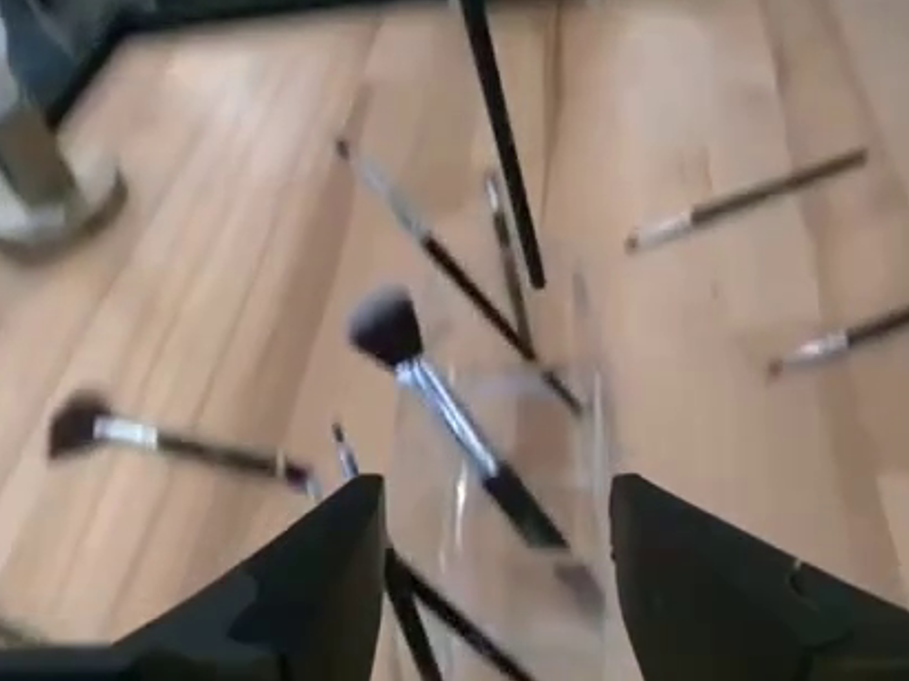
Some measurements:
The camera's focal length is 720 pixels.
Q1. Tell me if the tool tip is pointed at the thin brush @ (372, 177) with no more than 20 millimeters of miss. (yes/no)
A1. no

